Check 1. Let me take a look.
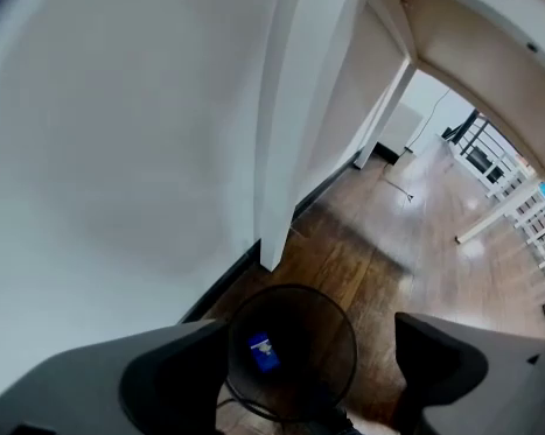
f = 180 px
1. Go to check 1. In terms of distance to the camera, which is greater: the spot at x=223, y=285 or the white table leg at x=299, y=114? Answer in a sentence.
Given the spot at x=223, y=285 and the white table leg at x=299, y=114, the farther one from the lens is the spot at x=223, y=285.
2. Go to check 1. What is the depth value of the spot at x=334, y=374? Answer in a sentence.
Along the camera's viewing axis, the spot at x=334, y=374 is 38.7 centimetres out.
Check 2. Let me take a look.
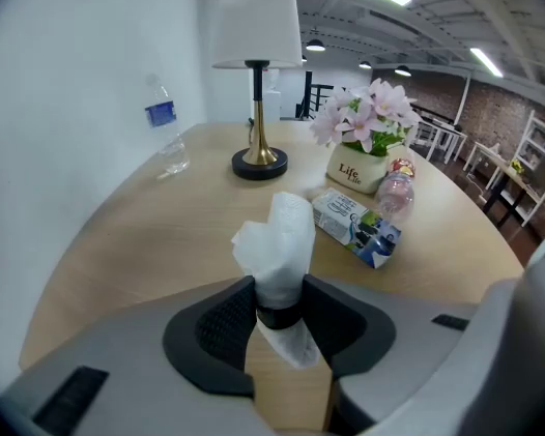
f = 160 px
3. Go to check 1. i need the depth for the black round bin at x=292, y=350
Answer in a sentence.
In camera coordinates, the black round bin at x=292, y=350 has a depth of 43.9 centimetres.
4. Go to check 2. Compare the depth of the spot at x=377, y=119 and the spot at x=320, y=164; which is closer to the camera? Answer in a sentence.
The nearer to the camera, of the spot at x=377, y=119 and the spot at x=320, y=164, is the spot at x=377, y=119.
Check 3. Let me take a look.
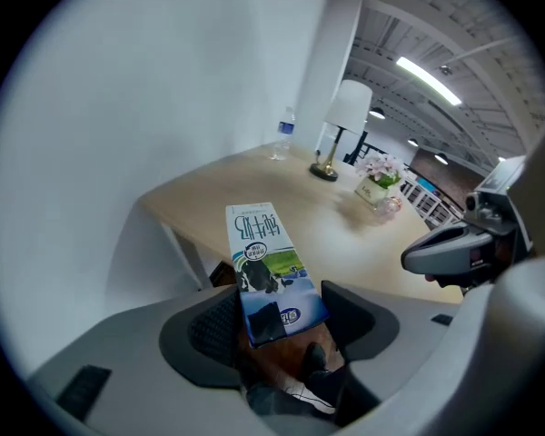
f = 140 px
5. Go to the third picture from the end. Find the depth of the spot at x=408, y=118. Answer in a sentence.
The z-distance from the camera to the spot at x=408, y=118 is 104.6 centimetres.
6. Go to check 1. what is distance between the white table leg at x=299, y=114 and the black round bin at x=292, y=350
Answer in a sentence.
The real-world distance between the white table leg at x=299, y=114 and the black round bin at x=292, y=350 is approximately 57.4 centimetres.
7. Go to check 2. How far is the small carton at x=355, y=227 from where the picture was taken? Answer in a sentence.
From where the picture was taken, the small carton at x=355, y=227 is about 17.7 centimetres away.
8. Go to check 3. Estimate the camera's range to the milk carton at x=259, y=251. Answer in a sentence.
The milk carton at x=259, y=251 lies at roughly 10.9 centimetres from the camera.
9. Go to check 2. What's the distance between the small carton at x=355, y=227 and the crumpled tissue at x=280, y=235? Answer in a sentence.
Between the small carton at x=355, y=227 and the crumpled tissue at x=280, y=235, the distance is 12.4 centimetres.
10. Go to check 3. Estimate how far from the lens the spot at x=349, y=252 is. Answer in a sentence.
The spot at x=349, y=252 sits 24.9 centimetres from the camera.
